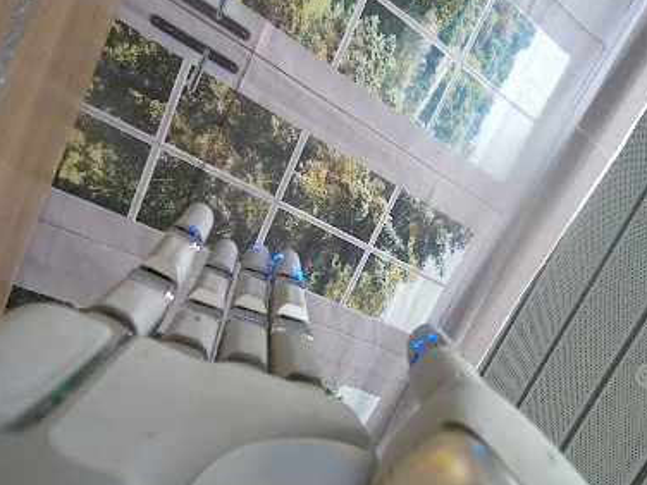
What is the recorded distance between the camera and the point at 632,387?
1.169 metres

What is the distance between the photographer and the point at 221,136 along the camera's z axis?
0.597 metres

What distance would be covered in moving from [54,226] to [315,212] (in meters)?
0.401

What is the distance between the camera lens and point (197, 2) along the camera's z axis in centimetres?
54.7

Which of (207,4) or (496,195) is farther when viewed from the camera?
(496,195)

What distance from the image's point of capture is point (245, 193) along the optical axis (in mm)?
628

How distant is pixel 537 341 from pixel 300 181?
121.4 cm

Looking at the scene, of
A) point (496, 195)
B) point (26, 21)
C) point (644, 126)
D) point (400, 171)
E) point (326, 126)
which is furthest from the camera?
point (644, 126)

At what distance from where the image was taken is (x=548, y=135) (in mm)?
776

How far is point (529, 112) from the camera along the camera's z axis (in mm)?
753

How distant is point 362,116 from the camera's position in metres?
0.662

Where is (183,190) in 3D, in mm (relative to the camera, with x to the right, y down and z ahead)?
(-220, -74, 596)

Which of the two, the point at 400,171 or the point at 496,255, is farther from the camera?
the point at 496,255

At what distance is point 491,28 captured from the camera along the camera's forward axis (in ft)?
2.269

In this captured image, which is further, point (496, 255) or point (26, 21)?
point (496, 255)

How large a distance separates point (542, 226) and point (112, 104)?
0.796 m

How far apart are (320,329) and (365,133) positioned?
0.342 m

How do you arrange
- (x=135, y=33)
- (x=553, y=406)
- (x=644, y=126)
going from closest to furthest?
(x=135, y=33), (x=553, y=406), (x=644, y=126)

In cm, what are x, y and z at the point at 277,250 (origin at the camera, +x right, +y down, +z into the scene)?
(-8.1, 1.4, 67.0)

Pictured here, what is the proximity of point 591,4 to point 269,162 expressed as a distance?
62.8 centimetres

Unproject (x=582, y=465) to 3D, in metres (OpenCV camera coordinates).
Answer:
(0.794, 0.637, 1.180)

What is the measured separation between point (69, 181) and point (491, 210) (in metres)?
0.735

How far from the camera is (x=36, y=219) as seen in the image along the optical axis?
20.69 inches
